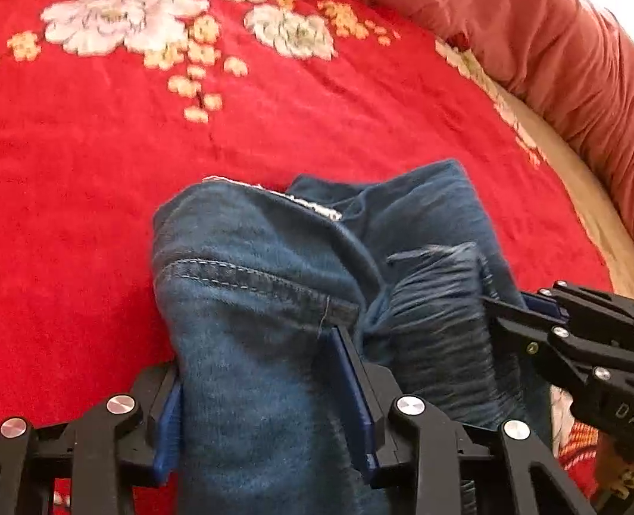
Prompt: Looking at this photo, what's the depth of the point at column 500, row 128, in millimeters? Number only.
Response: 409

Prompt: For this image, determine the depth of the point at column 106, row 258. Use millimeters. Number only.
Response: 148

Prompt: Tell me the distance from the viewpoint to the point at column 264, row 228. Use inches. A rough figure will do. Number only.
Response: 5

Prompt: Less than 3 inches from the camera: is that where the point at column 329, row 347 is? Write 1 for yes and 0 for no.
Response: 0

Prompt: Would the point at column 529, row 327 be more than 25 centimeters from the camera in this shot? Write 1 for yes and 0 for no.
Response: 0

